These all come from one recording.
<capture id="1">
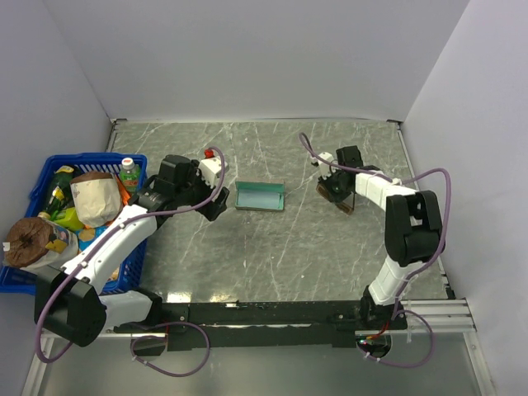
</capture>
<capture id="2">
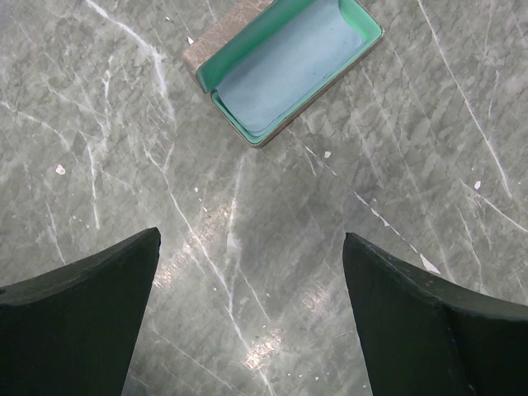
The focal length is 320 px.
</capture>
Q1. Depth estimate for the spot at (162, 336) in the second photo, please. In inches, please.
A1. 12.0 inches

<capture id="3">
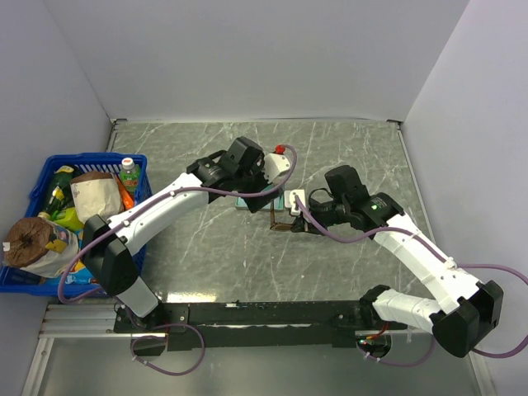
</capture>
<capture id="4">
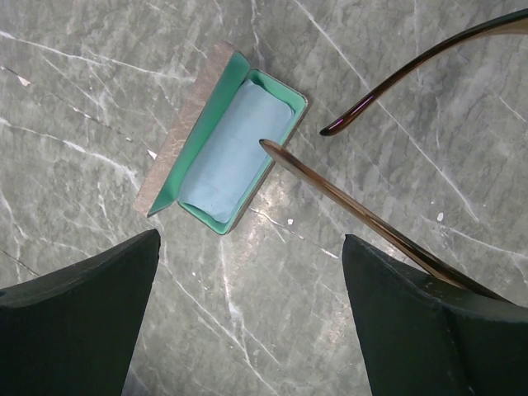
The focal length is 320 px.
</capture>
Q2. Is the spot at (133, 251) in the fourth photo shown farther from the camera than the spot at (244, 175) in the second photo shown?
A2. No

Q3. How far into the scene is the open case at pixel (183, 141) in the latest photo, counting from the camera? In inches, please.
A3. 10.2 inches

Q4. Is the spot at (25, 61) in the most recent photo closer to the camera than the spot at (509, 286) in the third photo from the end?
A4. No

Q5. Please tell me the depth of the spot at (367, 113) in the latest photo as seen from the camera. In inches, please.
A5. 11.9 inches

